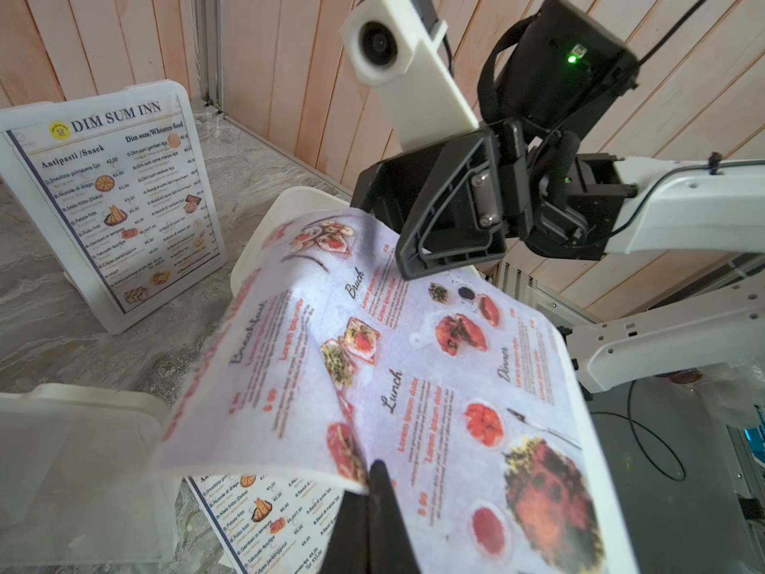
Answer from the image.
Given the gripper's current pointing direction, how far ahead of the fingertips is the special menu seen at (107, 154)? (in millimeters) 250mm
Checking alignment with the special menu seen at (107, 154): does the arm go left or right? left
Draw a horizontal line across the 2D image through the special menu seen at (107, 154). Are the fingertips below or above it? below
